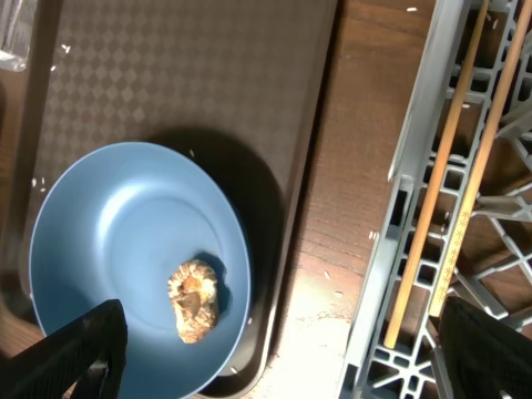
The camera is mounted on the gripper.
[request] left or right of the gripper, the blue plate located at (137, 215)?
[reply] Left.
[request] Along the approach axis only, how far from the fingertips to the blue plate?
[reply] Approximately 21.3 cm.
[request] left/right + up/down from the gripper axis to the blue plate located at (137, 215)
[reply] Left: 13.4 cm; down: 7.7 cm.
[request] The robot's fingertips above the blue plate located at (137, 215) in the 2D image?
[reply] No.
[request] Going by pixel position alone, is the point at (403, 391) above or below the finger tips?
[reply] Below.
